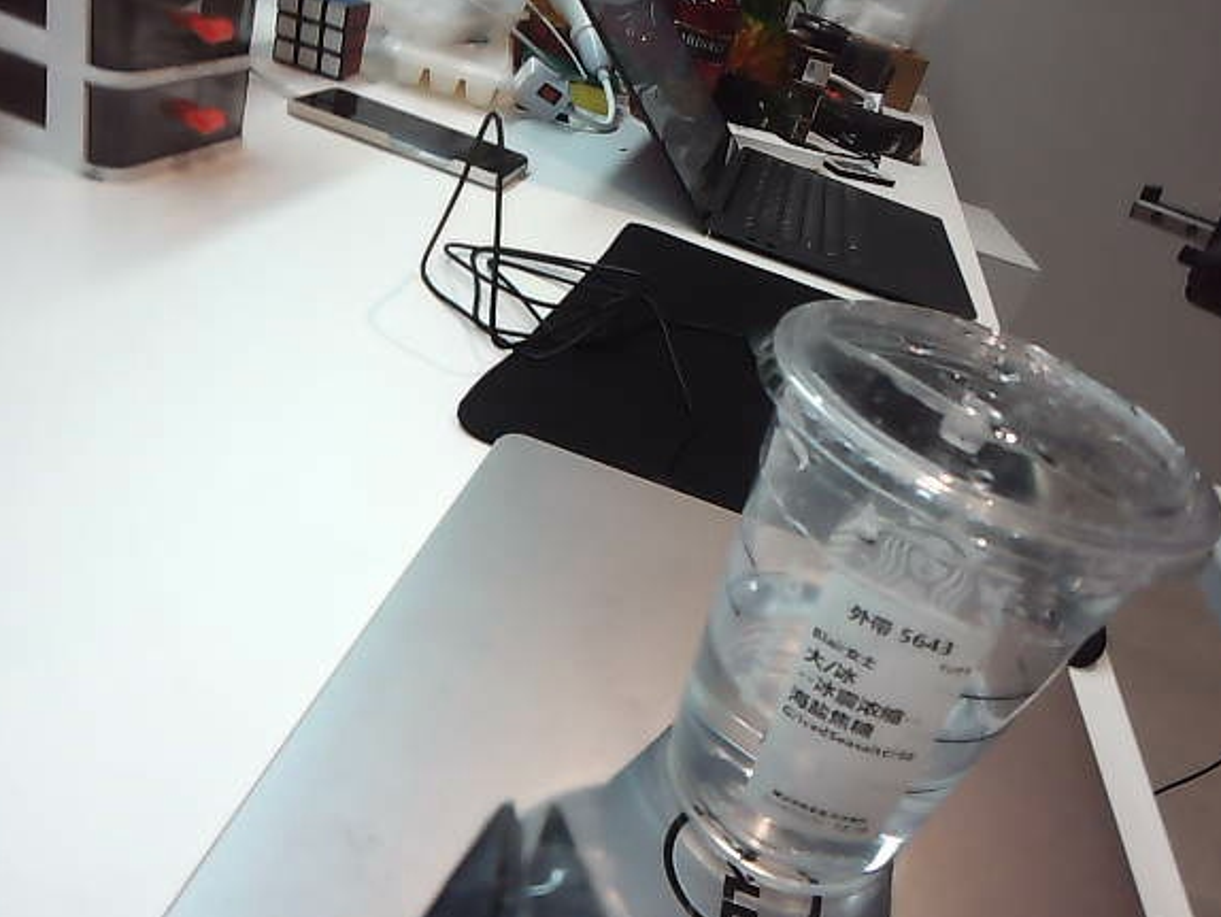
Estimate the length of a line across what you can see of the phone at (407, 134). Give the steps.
True span ≈ 16.8 cm
Edges: (299, 95), (521, 176)
Span in pixels = √((521 - 299)² + (176 - 95)²) = 236 px
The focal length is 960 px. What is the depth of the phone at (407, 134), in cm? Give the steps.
Distance from the camera = focal length · true span / span in pixels = 960 · 16.8 / 236 = 68.3 cm
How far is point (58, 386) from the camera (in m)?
0.35
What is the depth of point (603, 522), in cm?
34.3
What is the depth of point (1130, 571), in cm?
17.0
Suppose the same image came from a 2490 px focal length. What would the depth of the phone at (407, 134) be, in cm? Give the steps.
Distance from the camera = focal length · true span / span in pixels = 2490 · 16.8 / 236 = 177.3 cm
